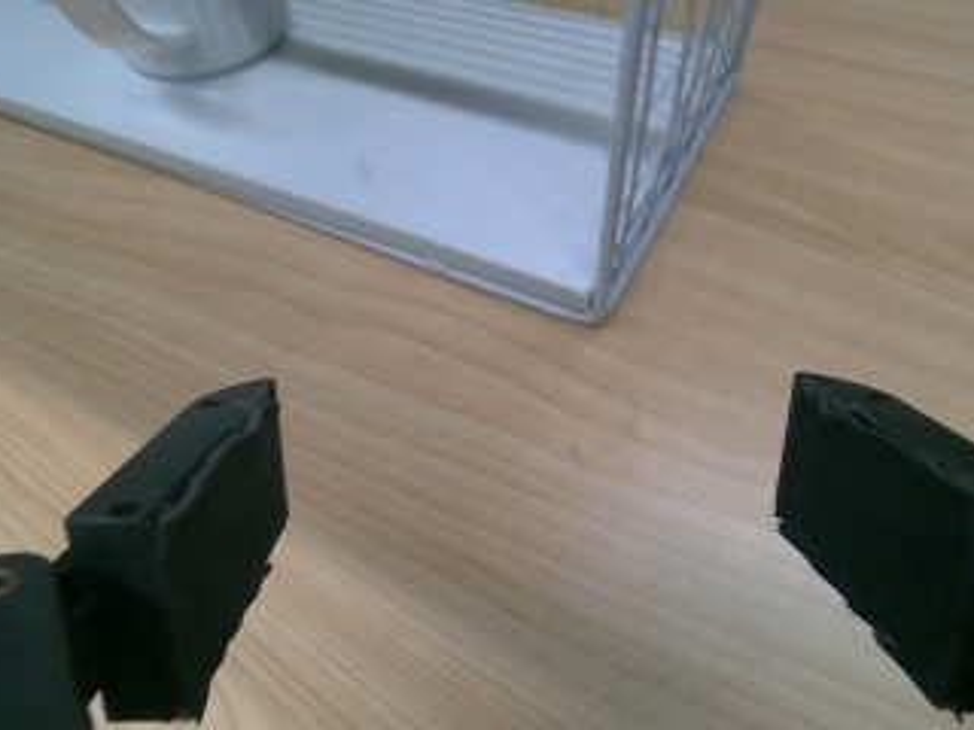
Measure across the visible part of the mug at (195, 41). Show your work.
Real span ≈ 7.3 cm
Edge pixels: (95, 41), (281, 41)
Span in the image = 281 − 95 = 186 px
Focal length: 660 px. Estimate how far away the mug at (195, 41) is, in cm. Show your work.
Distance = focal length × real span / span in the image = 660 × 7.3 / 186 = 25.9 cm
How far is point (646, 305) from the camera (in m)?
0.216
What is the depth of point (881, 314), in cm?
20.8
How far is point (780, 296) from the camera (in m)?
0.215
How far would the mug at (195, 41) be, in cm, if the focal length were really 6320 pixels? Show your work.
Distance = focal length × real span / span in the image = 6320 × 7.3 / 186 = 248.0 cm
